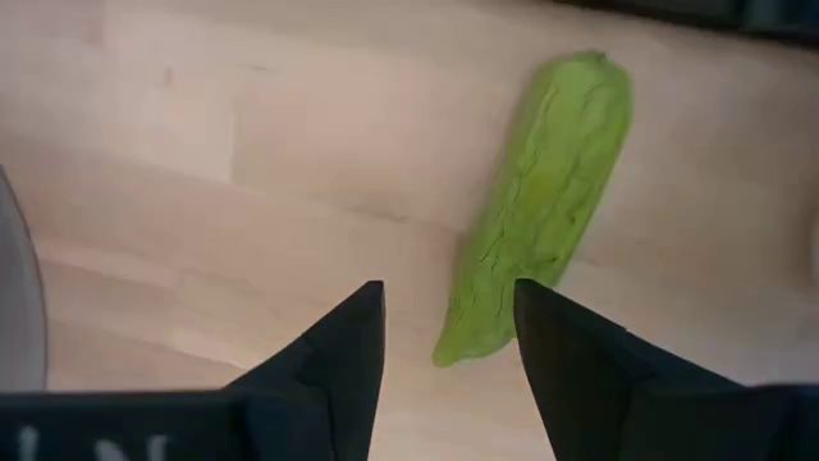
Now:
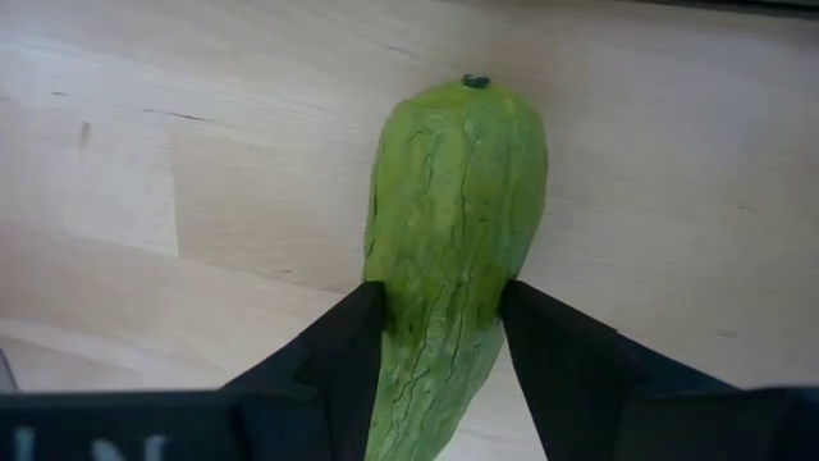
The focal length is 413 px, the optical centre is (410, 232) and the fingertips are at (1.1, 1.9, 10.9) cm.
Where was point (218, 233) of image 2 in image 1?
[279, 166]
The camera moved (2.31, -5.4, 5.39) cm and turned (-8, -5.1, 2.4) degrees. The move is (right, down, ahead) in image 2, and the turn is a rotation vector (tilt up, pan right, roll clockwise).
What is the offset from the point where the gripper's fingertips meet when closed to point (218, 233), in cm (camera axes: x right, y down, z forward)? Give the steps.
Match in image 1: (279, 166)
Lens distortion: small
Corrected for the turn = (279, 166) rotated by (8, 5.1, -2.4) degrees = (311, 112)
Disparity in y = 112 - 233 = -121 px
Pixels from centre = 112 - 232 = -120 px
Depth = (focal length * move down - pixels from centre * move ahead) / disparity = (413 * (-5.4) - (-120) * 5.39) / (-121) = (-2230.2 - (-646.8)) / (-121) = -1583.4 / (-121) = 13.1 cm
Right of the camera = (x - centre x) * depth / focal length = (218 - 410) * 13.1 / 413 = -6.1 cm
Down from the camera = (y - centre y) * depth / focal length = (233 - 232) * 13.1 / 413 = 0.0 cm
Offset = (right, down, depth) - fingertips = (-6.1, 0.0, 13.1) - (1.1, 1.9, 10.9) = (-7.2, -1.9, 2.2) cm
Between the fingers? no
